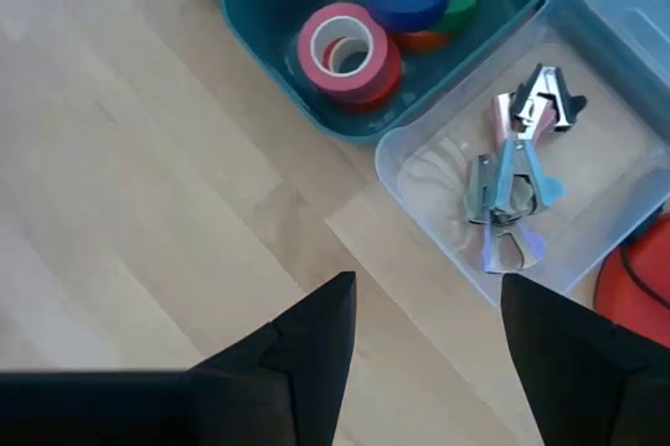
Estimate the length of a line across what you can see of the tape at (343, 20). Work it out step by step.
Actual size ≈ 5.9 cm
Opposite edges: (311, 83), (375, 24)
Size in the image = √((375 − 311)² + (83 − 24)²) = 87 px
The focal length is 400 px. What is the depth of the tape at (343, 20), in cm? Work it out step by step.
Depth = focal length × actual size ÷ size in the image = 400 × 5.9 ÷ 87 = 27.1 cm
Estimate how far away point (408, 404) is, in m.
0.31
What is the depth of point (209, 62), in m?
0.33
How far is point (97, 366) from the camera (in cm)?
31.4
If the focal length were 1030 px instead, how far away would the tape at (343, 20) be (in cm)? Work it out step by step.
Depth = focal length × actual size ÷ size in the image = 1030 × 5.9 ÷ 87 = 69.9 cm
